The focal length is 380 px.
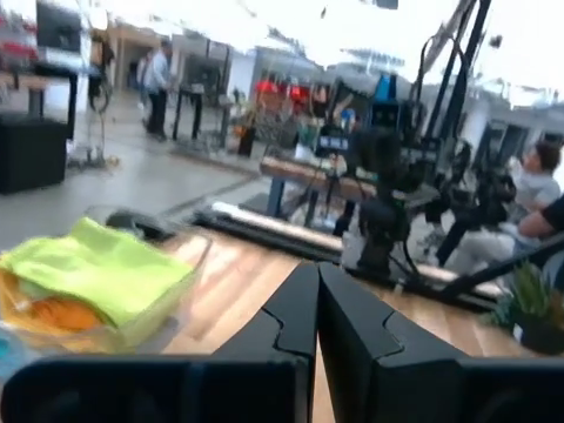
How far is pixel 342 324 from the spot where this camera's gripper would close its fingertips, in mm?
34

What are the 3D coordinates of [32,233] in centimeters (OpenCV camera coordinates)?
(-165.0, 14.4, 252.2)

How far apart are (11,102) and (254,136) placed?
2.609 m

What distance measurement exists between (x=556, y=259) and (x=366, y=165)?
356 millimetres

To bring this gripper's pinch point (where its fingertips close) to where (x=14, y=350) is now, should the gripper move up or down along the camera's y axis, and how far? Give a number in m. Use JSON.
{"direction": "down", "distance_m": 0.104}

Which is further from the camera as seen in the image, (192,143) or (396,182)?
(192,143)

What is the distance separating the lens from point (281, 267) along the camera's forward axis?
681 millimetres

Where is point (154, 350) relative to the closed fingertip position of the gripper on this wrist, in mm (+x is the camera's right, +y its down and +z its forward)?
(-149, 130, 300)

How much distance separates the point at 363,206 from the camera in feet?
2.310

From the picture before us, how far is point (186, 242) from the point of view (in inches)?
27.19

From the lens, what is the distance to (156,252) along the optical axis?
17.61 inches

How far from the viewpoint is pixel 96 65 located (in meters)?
4.405

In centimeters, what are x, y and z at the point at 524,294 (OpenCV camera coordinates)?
(37.4, 12.7, 57.4)

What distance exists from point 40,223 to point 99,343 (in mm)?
2798

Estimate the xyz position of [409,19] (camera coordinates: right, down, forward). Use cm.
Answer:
(145.5, -219.2, 430.8)

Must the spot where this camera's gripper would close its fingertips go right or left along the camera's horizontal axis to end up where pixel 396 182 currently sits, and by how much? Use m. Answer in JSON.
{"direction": "right", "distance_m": 0.187}

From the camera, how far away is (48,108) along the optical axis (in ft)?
13.085

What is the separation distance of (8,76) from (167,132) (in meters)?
2.376

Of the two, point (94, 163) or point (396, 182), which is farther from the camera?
point (94, 163)

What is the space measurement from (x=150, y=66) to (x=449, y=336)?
5129mm

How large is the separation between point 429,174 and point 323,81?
14.330ft

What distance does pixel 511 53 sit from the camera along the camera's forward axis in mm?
4023

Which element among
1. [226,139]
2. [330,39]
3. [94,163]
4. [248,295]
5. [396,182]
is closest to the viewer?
[248,295]

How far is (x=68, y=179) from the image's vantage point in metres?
3.683

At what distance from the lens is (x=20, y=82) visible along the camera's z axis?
3.001 m

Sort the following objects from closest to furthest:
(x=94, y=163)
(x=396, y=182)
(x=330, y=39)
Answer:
(x=396, y=182), (x=94, y=163), (x=330, y=39)

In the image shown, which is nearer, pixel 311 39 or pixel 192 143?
pixel 311 39
